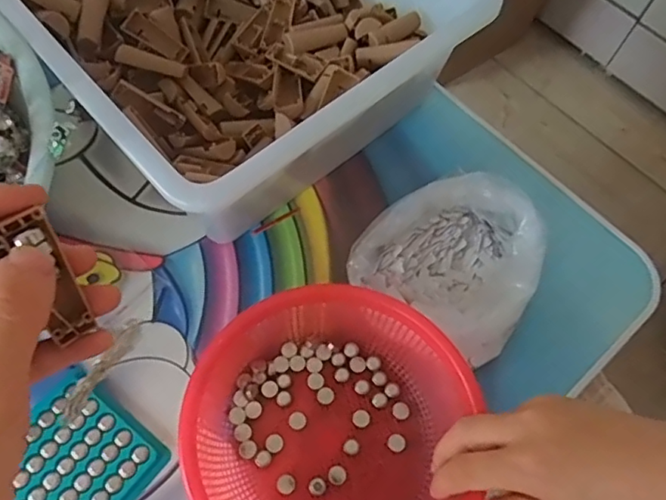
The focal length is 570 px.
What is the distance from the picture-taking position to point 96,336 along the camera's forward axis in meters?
0.212

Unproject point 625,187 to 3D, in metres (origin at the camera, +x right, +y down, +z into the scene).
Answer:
(0.543, -0.115, 1.105)

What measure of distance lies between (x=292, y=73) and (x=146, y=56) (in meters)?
0.109

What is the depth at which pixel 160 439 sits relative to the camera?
371 millimetres

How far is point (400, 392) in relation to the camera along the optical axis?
0.399m

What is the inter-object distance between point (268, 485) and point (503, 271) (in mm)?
224

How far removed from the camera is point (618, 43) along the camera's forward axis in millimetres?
1135

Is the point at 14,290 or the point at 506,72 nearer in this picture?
the point at 14,290

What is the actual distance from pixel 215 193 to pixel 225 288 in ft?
0.348

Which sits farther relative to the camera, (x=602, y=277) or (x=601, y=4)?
(x=601, y=4)

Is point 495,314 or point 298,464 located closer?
point 298,464

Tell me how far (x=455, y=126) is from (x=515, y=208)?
0.351 ft

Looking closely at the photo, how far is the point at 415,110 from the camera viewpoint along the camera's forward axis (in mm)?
506

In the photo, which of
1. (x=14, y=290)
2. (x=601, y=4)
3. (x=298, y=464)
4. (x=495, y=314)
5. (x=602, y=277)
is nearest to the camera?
(x=14, y=290)

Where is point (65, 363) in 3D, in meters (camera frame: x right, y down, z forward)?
(-0.100, 0.042, 0.208)

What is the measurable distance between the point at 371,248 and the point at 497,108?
0.866m

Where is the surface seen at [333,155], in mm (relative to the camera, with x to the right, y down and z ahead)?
(0, -77, 473)

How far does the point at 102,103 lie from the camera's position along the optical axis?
35.1 centimetres

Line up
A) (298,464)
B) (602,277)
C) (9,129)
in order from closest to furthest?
(9,129) < (298,464) < (602,277)

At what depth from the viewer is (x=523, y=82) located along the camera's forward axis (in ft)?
3.940

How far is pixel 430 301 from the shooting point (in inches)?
16.24

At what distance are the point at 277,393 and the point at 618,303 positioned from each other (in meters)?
0.268

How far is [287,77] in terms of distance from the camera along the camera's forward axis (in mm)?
444
